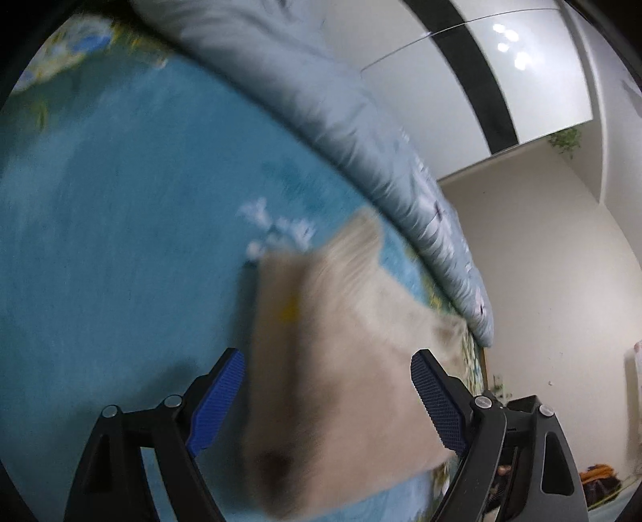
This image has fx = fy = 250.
### In this picture, how far from the camera is the point at 524,325? Answer in a sentence.
The point at 524,325 sits about 172 cm away.

### In the actual world, the point at 338,200 is how far from the point at 431,137? Tell me briefly.
Around 165 cm.

### Estimate the camera's range to the point at 339,207. Tell me briefly.
Looks like 31 cm.

### Work out how far the point at 511,288 is from the point at 468,143. Tell me briefly.
Around 153 cm, point to point.

### Give me the depth of the point at 511,288. Tell me briefly.
201 cm or so.

